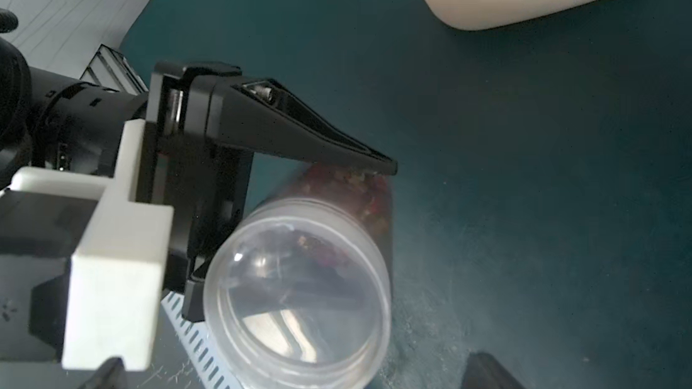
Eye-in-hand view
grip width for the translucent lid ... 0.058 m.
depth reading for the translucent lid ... 0.131 m.
